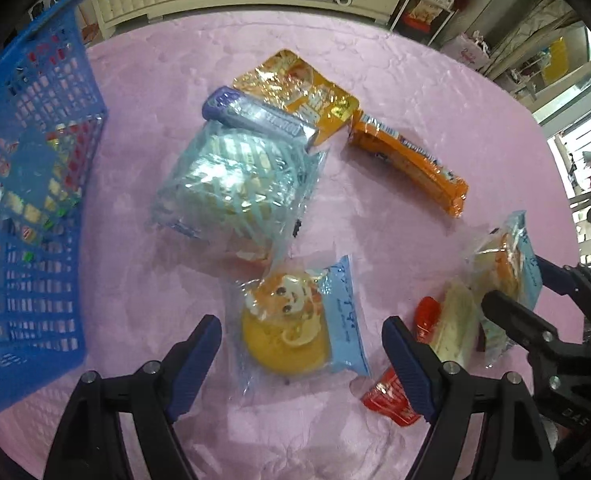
What depth would a depth sensor at the camera report for the pale blue striped bag?
=> roughly 10.9cm
Are the camera and the purple bar less than 7cm apart? True or false?
=> false
Point to a long orange packet.
=> (407, 160)
Find a gold pouch. Give the pixel, then the depth in centimetres.
=> (296, 89), 16.8cm
How far back from the lens is the point at (221, 113)?
=> roughly 14.1cm
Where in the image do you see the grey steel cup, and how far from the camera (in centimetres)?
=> not in frame
